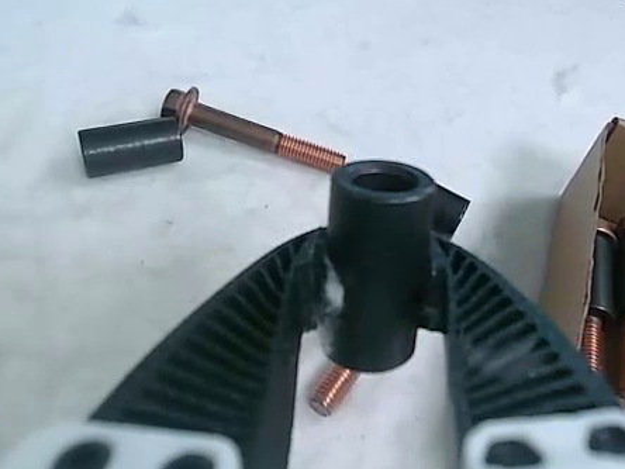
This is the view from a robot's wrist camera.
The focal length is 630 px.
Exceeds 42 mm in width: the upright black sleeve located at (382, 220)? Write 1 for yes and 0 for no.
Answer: 0
